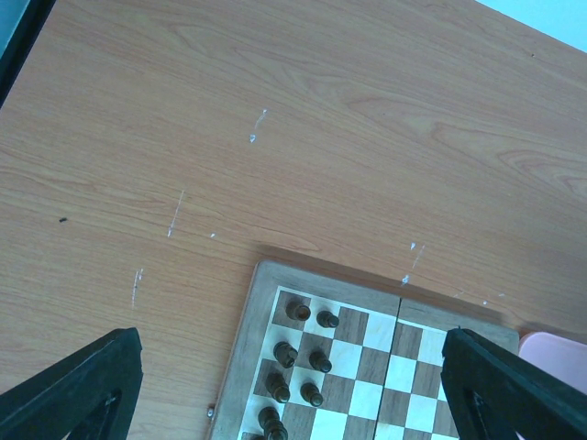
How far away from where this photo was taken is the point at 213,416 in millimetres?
318

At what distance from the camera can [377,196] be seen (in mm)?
388

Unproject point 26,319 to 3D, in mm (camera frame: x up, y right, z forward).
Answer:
(-82, -223, 300)

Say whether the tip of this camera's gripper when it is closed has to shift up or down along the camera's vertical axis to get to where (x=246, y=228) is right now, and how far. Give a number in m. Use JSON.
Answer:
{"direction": "up", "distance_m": 0.028}

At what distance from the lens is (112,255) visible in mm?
322

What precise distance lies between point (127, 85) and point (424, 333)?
0.379 m

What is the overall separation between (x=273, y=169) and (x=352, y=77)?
0.475ft

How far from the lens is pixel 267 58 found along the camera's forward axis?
1.264 feet

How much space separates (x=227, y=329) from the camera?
334 mm

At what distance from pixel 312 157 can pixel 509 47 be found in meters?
0.319

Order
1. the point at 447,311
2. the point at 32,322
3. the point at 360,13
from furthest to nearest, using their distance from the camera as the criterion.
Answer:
the point at 360,13 > the point at 447,311 > the point at 32,322

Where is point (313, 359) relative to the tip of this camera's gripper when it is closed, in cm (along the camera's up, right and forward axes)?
(-8.8, 2.0, 22.1)

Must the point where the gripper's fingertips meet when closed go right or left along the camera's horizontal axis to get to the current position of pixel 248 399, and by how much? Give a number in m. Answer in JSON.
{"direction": "left", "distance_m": 0.037}

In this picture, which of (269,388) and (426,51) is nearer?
(269,388)

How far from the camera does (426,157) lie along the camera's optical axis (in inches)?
16.09

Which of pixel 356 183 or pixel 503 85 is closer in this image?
pixel 356 183

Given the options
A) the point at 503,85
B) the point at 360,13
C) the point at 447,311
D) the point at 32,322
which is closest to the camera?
the point at 32,322

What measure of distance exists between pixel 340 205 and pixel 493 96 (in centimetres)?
25.4

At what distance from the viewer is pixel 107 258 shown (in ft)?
1.053

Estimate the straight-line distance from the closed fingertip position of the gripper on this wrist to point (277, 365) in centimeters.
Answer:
23.9

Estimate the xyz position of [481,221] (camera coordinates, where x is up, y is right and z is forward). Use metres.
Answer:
(0.001, 0.222, 0.412)

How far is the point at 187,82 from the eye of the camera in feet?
1.188

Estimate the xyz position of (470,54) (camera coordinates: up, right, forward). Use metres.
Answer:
(0.210, 0.227, 0.446)

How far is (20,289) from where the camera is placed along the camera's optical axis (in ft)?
0.992

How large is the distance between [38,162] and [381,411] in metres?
0.386

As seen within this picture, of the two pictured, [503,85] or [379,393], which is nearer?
[379,393]

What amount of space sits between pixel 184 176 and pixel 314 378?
223 mm
